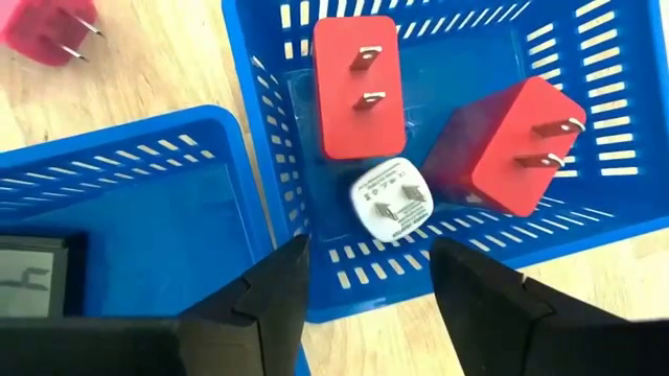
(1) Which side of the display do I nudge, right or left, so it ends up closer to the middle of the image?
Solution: Left.
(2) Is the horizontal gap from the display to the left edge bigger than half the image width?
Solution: No.
